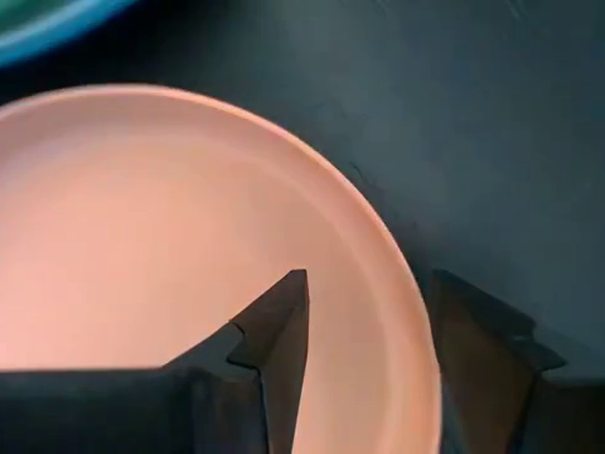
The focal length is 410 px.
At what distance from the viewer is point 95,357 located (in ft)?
0.450

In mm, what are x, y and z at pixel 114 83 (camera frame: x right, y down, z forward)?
(-63, -48, 140)

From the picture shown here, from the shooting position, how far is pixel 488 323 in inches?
2.86

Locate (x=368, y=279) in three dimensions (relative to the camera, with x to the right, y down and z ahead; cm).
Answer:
(2.0, 1.6, 12.4)

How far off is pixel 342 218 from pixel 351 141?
0.028 meters

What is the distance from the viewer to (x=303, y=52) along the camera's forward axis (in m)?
0.135

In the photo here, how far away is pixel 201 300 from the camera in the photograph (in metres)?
0.134

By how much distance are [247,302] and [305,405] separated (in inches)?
1.50

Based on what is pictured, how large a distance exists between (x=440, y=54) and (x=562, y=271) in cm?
8.3

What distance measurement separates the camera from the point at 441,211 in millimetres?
133

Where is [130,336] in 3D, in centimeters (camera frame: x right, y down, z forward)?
(-5.6, 3.6, 13.6)

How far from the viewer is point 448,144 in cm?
13.3

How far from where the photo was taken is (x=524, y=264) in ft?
0.432

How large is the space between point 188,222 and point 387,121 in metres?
0.073

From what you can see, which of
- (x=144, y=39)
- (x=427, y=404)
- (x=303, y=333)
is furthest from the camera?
(x=144, y=39)

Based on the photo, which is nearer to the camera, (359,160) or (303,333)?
(303,333)

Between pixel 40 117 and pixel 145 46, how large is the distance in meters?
0.040

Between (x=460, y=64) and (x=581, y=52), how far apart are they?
0.041 meters

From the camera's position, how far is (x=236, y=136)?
127 mm

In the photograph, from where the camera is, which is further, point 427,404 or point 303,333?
point 427,404

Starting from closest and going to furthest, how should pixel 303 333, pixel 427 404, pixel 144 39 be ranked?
1. pixel 303 333
2. pixel 427 404
3. pixel 144 39

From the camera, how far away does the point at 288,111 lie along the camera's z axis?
0.136 metres
